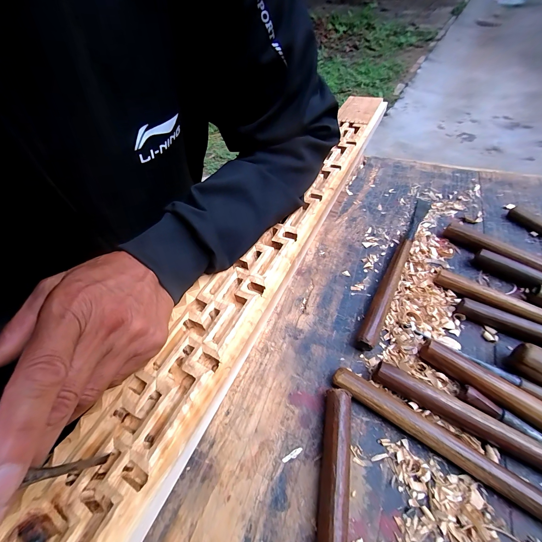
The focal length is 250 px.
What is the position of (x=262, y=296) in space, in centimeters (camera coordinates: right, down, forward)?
(-0.8, 2.6, 24.6)

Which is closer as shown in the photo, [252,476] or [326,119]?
[252,476]

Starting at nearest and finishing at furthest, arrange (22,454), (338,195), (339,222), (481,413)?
1. (22,454)
2. (481,413)
3. (339,222)
4. (338,195)

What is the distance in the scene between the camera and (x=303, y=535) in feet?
0.52

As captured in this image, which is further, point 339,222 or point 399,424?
point 339,222

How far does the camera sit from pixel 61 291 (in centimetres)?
15.5

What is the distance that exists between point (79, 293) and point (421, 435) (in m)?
0.25

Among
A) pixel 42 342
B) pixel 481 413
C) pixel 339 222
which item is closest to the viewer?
pixel 42 342

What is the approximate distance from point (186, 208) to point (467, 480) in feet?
1.00

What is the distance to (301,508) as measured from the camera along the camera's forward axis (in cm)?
16.7

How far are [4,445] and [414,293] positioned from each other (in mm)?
314

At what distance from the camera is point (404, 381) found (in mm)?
196

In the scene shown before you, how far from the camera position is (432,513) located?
0.16m

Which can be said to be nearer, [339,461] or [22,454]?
[22,454]

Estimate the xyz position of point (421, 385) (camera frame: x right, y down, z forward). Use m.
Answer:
(0.117, 0.089, 0.192)

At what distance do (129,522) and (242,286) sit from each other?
0.592ft

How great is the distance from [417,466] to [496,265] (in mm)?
221

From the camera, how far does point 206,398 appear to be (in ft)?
0.63

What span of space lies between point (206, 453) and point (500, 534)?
197 mm

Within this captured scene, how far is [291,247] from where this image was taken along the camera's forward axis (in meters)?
0.28

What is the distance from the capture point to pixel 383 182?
404mm

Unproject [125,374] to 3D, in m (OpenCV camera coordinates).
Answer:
(-0.112, 0.079, 0.190)

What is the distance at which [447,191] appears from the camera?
379mm
